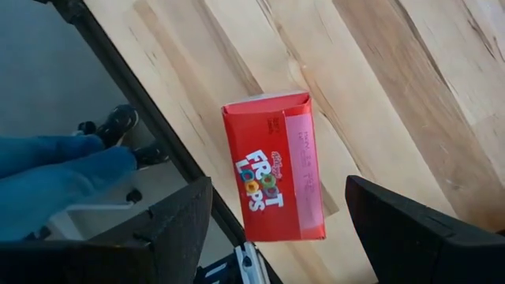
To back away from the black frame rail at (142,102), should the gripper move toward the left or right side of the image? right
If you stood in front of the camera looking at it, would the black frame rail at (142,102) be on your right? yes
